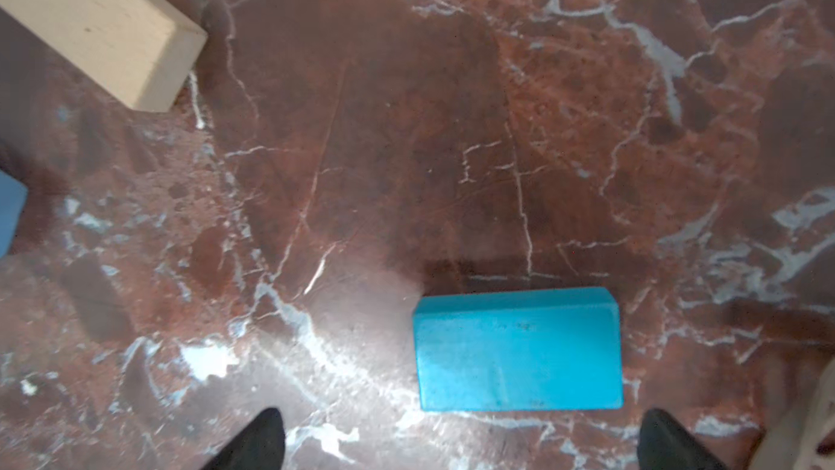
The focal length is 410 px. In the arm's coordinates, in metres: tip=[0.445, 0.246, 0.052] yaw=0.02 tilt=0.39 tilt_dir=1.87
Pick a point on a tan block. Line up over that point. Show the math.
Tan block: pixel (87, 8)
Spot straight below the gripper: (473, 364)
Offset right in the picture ≈ -0.116 m
Offset up in the picture ≈ 0.098 m
Picture right, in the arm's axes = (cos(yaw), sin(yaw)) = (cos(0.02), sin(0.02)) = (1.000, 0.020)
Picture up, in the arm's axes = (-sin(yaw), cos(yaw)) = (-0.020, 1.000)
Move = offset right × picture right + offset up × picture up = -0.116 × (1.000, 0.020) + 0.098 × (-0.020, 1.000) = (-0.118, 0.096) m
Goal = tip + move = (0.445, 0.246) + (-0.118, 0.096) = (0.327, 0.342) m
Distance to move = √((-0.118)² + 0.096²) = 0.152 m
Lined up already (within 0.02 m)? 0.152 ≥ 0.02, so no
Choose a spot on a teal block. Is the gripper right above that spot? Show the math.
Teal block: pixel (516, 350)
Spot straight below the gripper: (473, 364)
Offset right in the picture ≈ 0.013 m
Offset up in the picture ≈ 0.005 m
Picture right, in the arm's axes = (cos(yaw), sin(yaw)) = (cos(0.02), sin(0.02)) = (1.000, 0.020)
Picture up, in the arm's axes = (-sin(yaw), cos(yaw)) = (-0.020, 1.000)
Move = offset right × picture right + offset up × picture up = 0.013 × (1.000, 0.020) + 0.005 × (-0.020, 1.000) = (0.013, 0.005) m
Goal = tip + move = (0.445, 0.246) + (0.013, 0.005) = (0.458, 0.251) m
Distance to move = √(0.013² + 0.005²) = 0.014 m
Lined up (within 0.02 m)? 0.014 < 0.02, so yes
